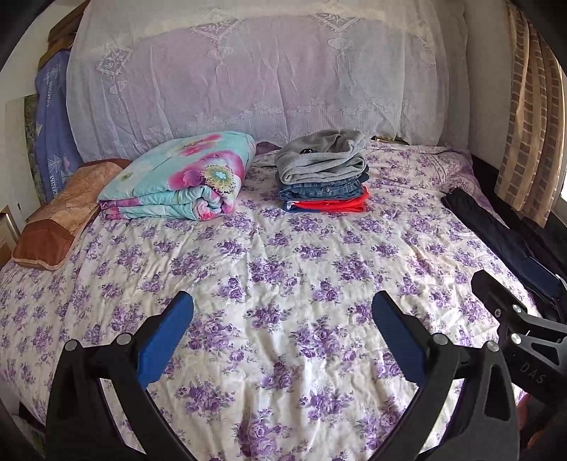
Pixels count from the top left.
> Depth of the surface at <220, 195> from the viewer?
Roughly 49.7 centimeters from the viewpoint.
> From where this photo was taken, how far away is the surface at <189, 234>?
I'd estimate 47.1 centimeters.
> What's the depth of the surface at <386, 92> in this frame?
I'd estimate 63.9 centimeters.
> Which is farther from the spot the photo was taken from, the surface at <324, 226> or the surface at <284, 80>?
the surface at <284, 80>
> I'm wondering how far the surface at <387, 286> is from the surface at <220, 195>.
About 41.2 centimeters.
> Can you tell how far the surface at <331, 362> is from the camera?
Around 25.5 centimeters.
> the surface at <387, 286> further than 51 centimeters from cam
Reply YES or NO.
NO
